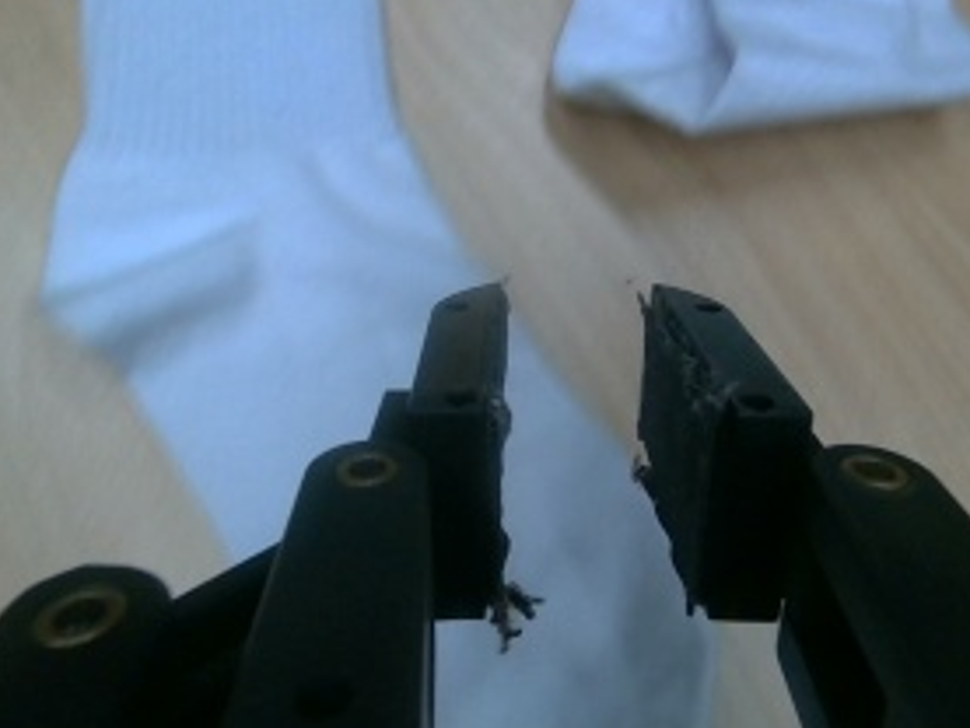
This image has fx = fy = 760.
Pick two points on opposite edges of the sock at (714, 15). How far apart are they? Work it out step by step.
True size ~ 10.3 cm
Edge pixels: (572, 15), (957, 15)
Apparent size = 957 - 572 = 385 px
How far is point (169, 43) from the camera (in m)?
0.182
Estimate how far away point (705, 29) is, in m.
0.197
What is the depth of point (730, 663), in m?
0.169
